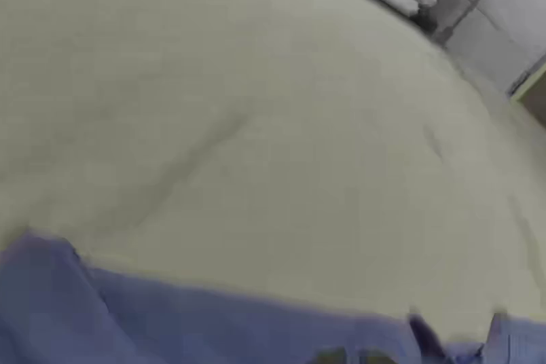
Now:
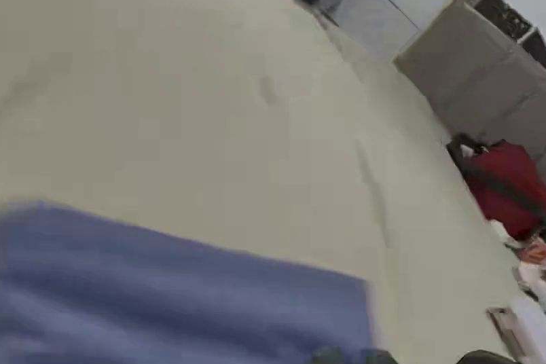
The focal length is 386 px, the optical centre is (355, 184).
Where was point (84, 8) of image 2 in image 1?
[263, 47]
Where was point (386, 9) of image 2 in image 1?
[500, 41]
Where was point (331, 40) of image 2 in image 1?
[464, 79]
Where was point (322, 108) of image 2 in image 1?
[473, 151]
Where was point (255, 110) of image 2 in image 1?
[423, 154]
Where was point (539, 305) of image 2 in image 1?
out of view
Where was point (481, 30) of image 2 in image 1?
out of view
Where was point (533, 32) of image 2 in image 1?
out of view
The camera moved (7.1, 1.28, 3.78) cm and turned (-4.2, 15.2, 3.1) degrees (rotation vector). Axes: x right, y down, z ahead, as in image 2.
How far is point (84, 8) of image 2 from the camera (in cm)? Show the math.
Match in image 1: (263, 47)
Lens distortion: too large to triangulate
Depth by eye: about 30.8 cm
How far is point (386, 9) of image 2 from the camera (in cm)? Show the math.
Match in image 1: (500, 41)
Lens distortion: too large to triangulate
Depth by eye: about 293.0 cm
